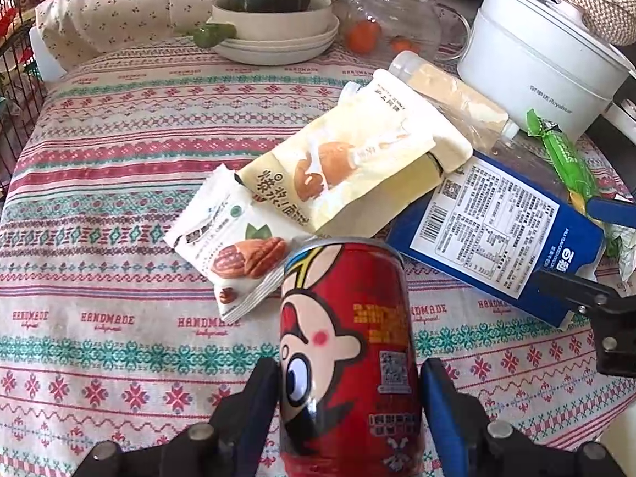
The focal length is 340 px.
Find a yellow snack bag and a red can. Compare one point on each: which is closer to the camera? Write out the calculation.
Yellow snack bag: pixel (357, 166), depth: about 20.7 cm
Red can: pixel (349, 371), depth: about 9.7 cm
Compare the depths: 9.7 < 20.7
Answer: red can
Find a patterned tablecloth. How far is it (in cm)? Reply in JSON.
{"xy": [104, 287], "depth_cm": 18.2}
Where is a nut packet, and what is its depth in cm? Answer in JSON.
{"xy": [228, 249], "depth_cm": 17.4}
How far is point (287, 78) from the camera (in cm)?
32.7
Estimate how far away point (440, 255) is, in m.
0.23
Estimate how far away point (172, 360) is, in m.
0.18
